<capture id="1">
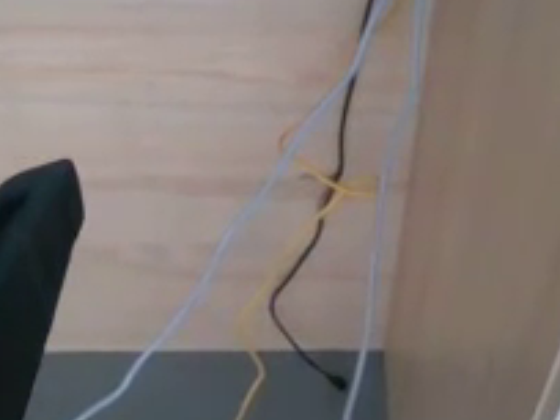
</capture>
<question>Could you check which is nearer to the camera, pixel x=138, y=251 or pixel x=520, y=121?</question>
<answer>pixel x=520, y=121</answer>
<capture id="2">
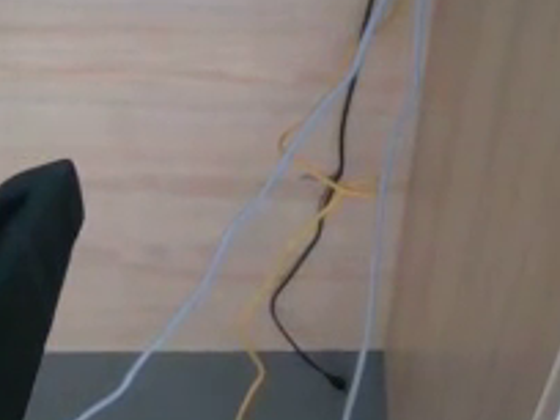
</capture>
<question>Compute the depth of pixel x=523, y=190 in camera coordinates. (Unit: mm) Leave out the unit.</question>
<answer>509</answer>
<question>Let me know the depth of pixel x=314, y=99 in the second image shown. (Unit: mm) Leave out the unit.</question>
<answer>881</answer>
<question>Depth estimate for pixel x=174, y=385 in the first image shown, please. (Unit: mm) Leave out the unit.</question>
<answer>1137</answer>
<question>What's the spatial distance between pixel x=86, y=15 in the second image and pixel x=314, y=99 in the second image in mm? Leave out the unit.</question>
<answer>221</answer>
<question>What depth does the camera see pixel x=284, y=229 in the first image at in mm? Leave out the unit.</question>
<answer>1009</answer>
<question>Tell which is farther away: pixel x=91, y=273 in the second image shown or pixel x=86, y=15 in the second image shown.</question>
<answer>pixel x=91, y=273 in the second image shown</answer>
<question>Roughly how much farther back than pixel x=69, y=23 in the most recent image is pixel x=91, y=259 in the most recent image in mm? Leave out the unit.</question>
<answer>225</answer>
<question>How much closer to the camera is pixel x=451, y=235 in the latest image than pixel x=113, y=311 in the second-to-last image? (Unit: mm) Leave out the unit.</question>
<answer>410</answer>
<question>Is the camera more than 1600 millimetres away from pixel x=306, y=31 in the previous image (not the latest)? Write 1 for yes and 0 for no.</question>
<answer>0</answer>
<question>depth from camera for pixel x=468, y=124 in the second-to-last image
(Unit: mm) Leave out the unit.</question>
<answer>649</answer>
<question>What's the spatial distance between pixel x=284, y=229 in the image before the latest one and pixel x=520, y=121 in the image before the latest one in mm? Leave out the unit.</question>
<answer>517</answer>
